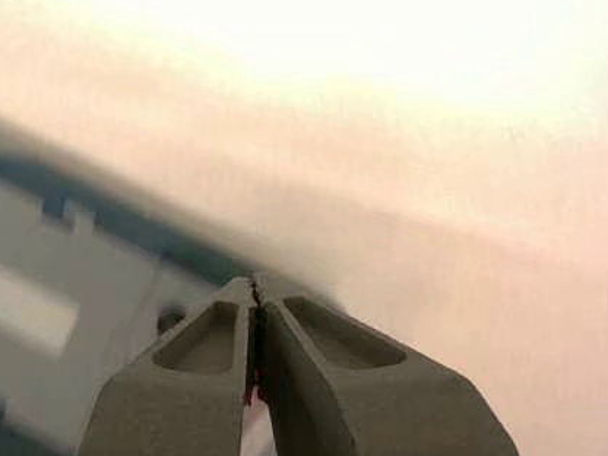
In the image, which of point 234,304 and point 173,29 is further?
point 173,29

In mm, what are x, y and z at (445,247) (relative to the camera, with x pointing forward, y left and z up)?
(405, -86, -12)

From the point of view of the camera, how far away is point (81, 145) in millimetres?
378

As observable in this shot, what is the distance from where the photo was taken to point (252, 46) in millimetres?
389

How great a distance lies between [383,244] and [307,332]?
11.77 inches

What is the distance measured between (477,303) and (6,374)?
277 millimetres

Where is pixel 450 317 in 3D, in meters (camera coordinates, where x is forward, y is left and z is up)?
(0.407, -0.089, -0.055)

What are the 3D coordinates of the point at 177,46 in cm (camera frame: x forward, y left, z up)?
(38.3, 8.1, 11.6)

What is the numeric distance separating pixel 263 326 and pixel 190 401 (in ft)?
0.148

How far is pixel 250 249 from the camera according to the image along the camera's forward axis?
1.285 feet

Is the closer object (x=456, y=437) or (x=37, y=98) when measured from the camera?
(x=456, y=437)

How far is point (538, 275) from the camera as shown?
412 millimetres

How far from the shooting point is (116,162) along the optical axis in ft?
1.250

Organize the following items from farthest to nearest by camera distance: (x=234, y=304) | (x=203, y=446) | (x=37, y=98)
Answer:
(x=37, y=98) → (x=234, y=304) → (x=203, y=446)

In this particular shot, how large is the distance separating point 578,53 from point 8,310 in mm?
369

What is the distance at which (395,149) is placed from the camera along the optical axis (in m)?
0.400

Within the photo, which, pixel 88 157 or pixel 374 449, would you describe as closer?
pixel 374 449

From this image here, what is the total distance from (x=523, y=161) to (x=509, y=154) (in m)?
0.010

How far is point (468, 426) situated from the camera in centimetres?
7.9

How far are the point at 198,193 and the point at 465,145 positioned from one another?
0.560ft

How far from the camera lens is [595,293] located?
0.416m

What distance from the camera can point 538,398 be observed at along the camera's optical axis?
41.4cm

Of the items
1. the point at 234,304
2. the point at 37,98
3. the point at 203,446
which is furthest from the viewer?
the point at 37,98
